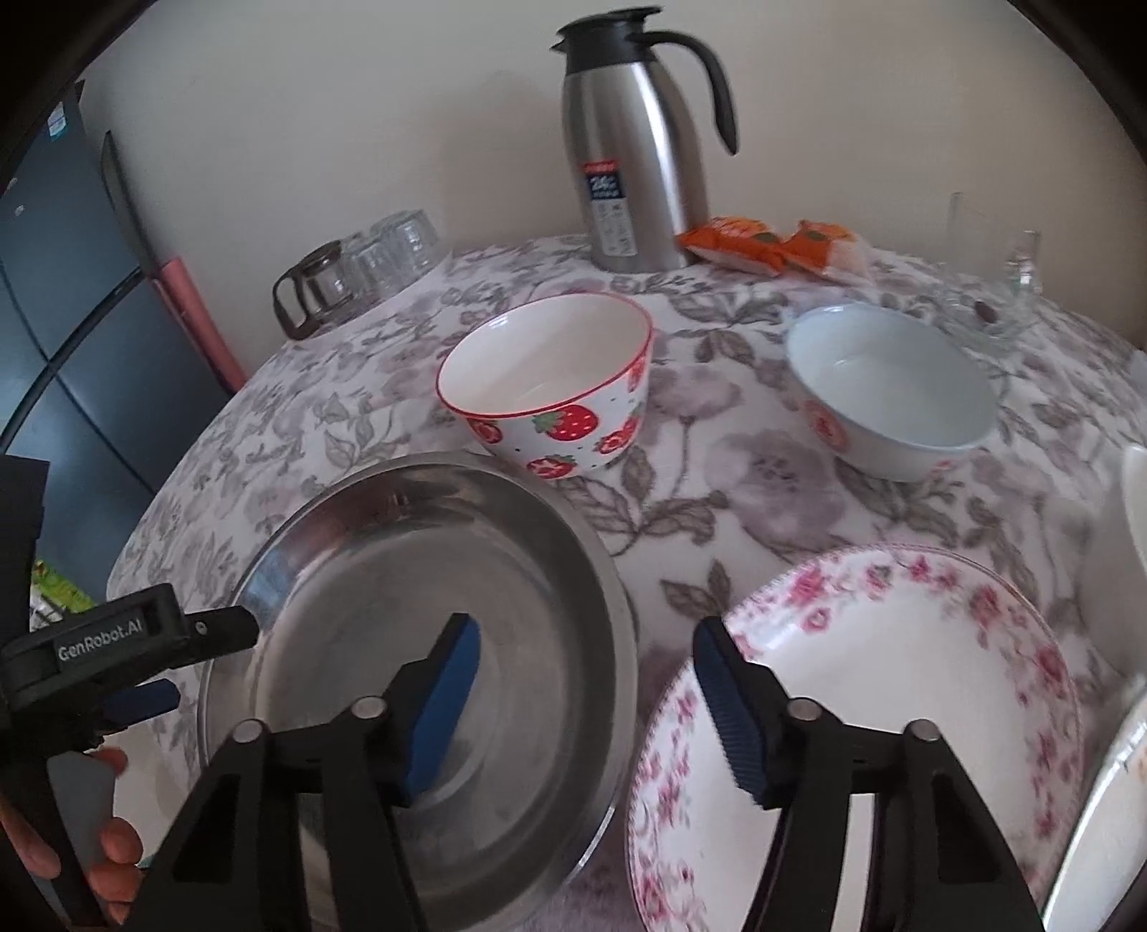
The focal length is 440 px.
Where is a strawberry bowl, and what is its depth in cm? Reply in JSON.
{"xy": [552, 387], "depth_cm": 27.9}
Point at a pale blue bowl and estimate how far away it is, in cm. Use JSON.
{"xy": [889, 394], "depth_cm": 18.8}
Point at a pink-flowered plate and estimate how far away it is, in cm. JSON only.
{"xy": [882, 710], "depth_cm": 12.0}
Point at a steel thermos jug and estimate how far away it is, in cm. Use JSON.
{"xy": [631, 143], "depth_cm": 27.8}
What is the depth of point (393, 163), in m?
0.480
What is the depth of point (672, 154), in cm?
28.6
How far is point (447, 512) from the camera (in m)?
0.222
